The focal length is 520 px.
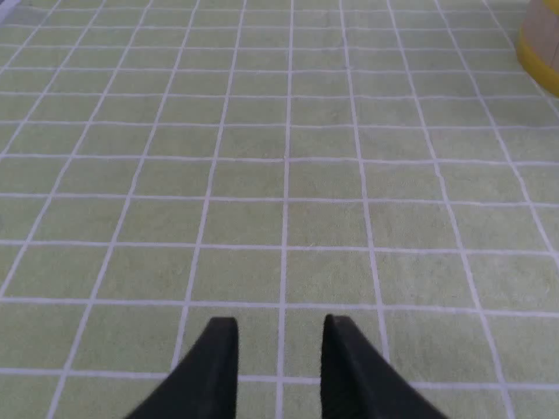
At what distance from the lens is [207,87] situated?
1.395 ft

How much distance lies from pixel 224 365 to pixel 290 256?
0.198m

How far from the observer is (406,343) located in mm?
250

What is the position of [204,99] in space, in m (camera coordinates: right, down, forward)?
(-0.059, -0.087, 0.412)

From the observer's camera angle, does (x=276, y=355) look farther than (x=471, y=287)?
No

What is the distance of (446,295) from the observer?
27.1cm

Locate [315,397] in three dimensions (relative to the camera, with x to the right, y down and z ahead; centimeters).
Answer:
(1.6, 8.2, 22.9)

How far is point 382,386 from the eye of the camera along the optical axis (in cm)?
8.5

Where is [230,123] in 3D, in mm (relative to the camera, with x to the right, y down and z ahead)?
(-36, -64, 387)

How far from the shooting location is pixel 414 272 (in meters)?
0.282

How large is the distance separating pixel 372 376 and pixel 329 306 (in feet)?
0.586

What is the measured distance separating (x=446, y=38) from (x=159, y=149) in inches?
11.35

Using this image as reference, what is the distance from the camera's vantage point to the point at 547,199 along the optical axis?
327 millimetres

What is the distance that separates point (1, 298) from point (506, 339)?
9.91 inches

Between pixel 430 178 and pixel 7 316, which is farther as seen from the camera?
pixel 430 178

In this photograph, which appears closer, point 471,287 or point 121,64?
point 471,287

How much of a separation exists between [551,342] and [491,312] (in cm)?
2.9

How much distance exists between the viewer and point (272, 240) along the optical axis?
11.75 inches

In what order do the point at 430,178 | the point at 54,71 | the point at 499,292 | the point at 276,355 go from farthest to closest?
the point at 54,71, the point at 430,178, the point at 499,292, the point at 276,355

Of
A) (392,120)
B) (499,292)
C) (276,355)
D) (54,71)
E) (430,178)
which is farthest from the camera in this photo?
(54,71)

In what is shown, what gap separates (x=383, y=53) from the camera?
1.532 ft

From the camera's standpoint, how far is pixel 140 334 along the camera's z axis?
9.94 inches

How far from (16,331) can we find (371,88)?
0.307 meters
